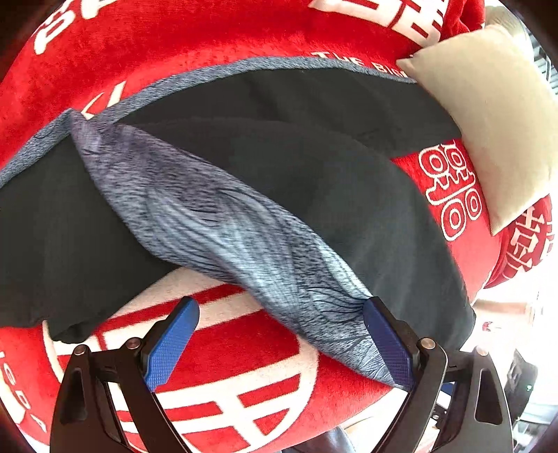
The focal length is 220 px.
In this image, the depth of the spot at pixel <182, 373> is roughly 116 mm.
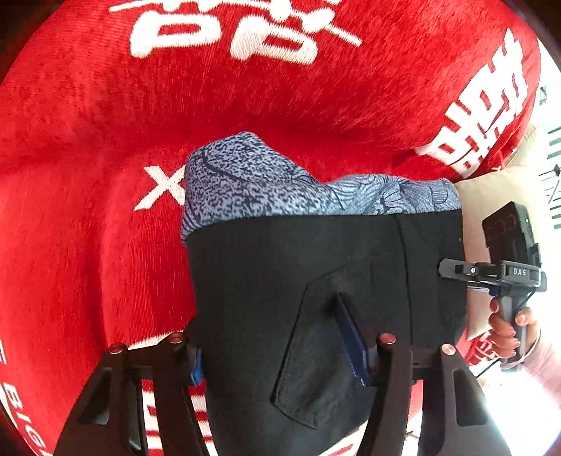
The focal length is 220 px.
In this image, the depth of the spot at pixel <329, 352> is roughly 104 mm.
